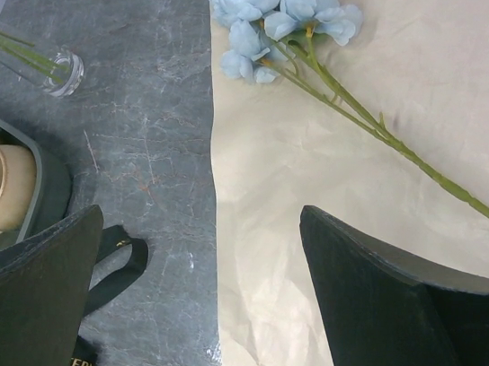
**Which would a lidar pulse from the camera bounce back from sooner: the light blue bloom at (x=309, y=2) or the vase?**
The light blue bloom.

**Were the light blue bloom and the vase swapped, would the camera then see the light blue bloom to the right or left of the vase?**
Left.

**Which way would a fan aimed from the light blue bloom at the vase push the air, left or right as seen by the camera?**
Left.

